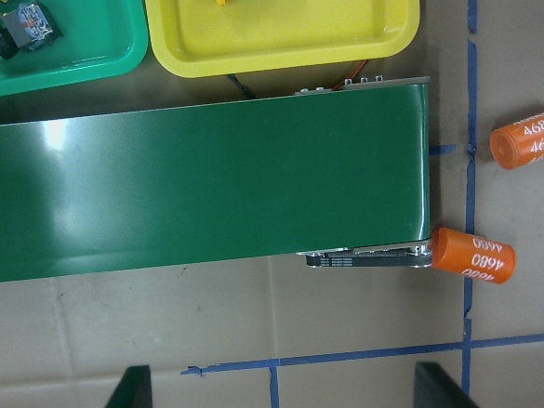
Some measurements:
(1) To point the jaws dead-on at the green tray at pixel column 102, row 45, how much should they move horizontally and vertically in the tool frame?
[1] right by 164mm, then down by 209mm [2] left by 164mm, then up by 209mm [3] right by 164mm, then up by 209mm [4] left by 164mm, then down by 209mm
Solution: 2
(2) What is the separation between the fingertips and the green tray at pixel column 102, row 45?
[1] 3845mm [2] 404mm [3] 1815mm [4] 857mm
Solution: 2
